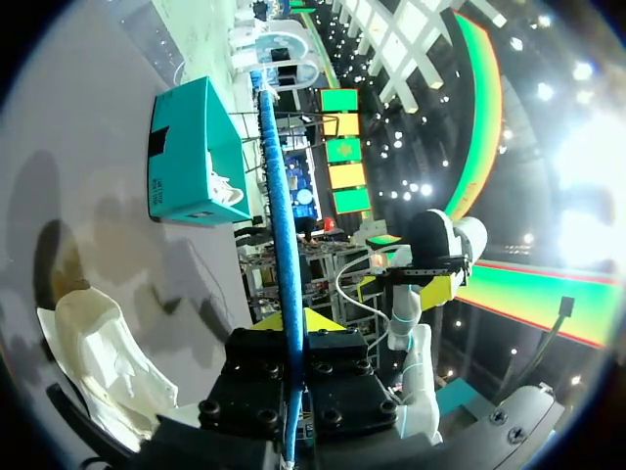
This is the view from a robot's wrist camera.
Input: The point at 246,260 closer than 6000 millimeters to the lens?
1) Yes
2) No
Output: 1) Yes
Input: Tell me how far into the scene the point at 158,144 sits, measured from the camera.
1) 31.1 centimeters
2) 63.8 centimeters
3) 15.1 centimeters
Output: 1) 31.1 centimeters
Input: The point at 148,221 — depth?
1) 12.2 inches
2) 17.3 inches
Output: 1) 12.2 inches
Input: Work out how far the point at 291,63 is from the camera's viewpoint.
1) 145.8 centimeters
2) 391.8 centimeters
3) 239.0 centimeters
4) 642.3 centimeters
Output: 2) 391.8 centimeters
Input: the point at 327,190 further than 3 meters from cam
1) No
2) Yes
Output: 2) Yes
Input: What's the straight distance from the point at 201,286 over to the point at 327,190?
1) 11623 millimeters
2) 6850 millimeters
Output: 2) 6850 millimeters
